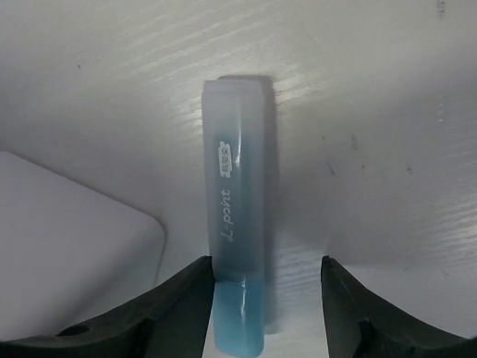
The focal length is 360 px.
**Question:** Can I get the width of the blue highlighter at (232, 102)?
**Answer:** Looks like 0.8 in.

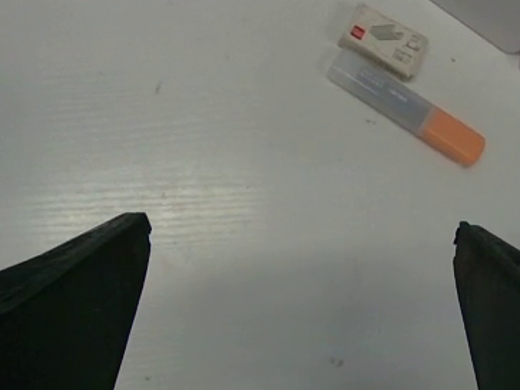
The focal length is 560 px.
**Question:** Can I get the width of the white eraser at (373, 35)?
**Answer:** Looks like 1.3 in.

